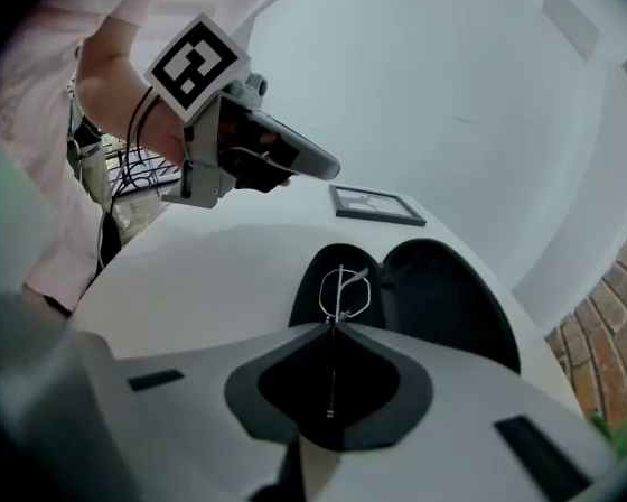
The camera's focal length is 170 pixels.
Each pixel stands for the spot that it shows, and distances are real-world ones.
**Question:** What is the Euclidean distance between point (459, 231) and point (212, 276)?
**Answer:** 701 millimeters

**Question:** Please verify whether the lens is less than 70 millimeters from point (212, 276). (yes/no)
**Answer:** No

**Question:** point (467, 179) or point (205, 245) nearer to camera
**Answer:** Point (205, 245)

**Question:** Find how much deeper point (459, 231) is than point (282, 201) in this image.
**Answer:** 134 millimeters

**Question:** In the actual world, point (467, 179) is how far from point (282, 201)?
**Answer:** 586 millimeters

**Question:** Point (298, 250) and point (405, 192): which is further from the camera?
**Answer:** Point (405, 192)

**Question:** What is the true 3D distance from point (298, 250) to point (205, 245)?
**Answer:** 125 millimeters

